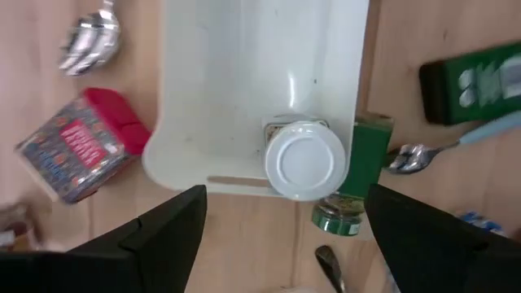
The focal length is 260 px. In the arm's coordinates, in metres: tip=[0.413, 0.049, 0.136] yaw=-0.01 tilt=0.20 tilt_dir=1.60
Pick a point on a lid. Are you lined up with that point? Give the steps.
Lid: pixel (304, 158)
Going straight down, the gripper lands at: (282, 174)
Offset right in the image: about 0.012 m
Offset up in the image: about 0.008 m
Image right, in the arm's axes = (cos(yaw), sin(yaw)) = (cos(-0.01), sin(-0.01)) = (1.000, -0.010)
Image up, in the arm's axes = (-sin(yaw), cos(yaw)) = (0.010, 1.000)
Move = offset right * image right + offset up * image up = 0.012 * (1.000, -0.010) + 0.008 * (0.010, 1.000) = (0.012, 0.008) m
New position = tip + move = (0.413, 0.049) + (0.012, 0.008) = (0.425, 0.057) m
Distance to move = sqrt(0.012^2 + 0.008^2) = 0.014 m
Lined up (within 0.02 m)? 0.014 < 0.02, so yes
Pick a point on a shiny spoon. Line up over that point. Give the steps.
Shiny spoon: pixel (409, 159)
Going straight down, the gripper lands at: (282, 174)
Offset right in the image: about 0.126 m
Offset up in the image: about -0.011 m, ignoring height (the point only appears above the landing spot because of the viewpoint)
Image right, in the arm's axes = (cos(yaw), sin(yaw)) = (cos(-0.01), sin(-0.01)) = (1.000, -0.010)
Image up, in the arm's axes = (-sin(yaw), cos(yaw)) = (0.010, 1.000)
Move = offset right * image right + offset up * image up = 0.126 * (1.000, -0.010) + (-0.011) * (0.010, 1.000) = (0.126, -0.012) m
New position = tip + move = (0.413, 0.049) + (0.126, -0.012) = (0.539, 0.037) m
Distance to move = sqrt(0.126^2 + (-0.012)^2) = 0.127 m
Lined up before the move (within 0.02 m)? 0.127 >= 0.02, so no
